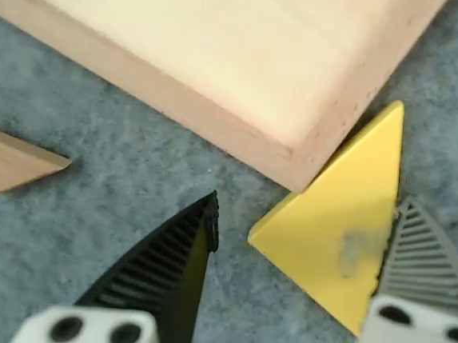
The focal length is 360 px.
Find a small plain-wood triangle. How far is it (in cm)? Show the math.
Location: (13, 162)
Edges: (8, 189), (27, 143)
Apparent size = √((27 − 8)² + (189 − 143)²) = 50 px
Physical size ≈ 2.0 cm
Distance from the camera = focal length × physical size / apparent size = 360 × 2.0 / 50 = 14.4 cm
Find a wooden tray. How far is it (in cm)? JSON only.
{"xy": [265, 54], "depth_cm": 11.1}
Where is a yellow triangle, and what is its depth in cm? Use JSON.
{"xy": [326, 234], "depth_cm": 12.0}
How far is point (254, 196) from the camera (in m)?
0.130
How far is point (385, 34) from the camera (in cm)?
10.2
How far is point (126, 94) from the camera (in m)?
0.127
